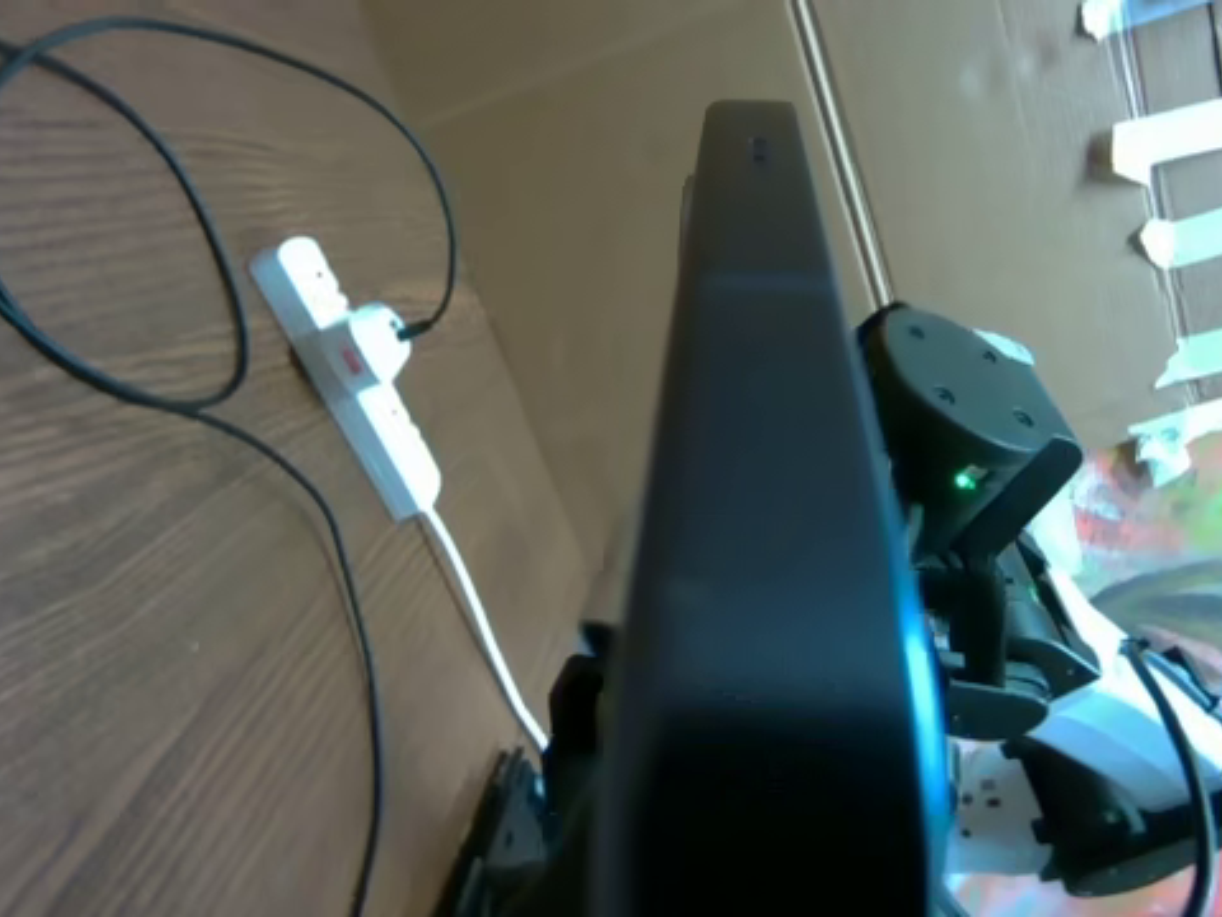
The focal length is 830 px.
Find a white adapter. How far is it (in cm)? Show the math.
Position in the image: (347, 342)
Endpoints: (293, 239), (437, 497)
Span in pixels = √((437 - 293)² + (497 - 239)²) = 295 px
Physical span ≈ 20.4 cm
Depth = focal length × physical span / span in pixels = 830 × 20.4 / 295 = 57.4 cm
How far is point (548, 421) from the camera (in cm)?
98.7
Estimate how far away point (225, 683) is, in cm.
40.1
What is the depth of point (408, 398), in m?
0.69
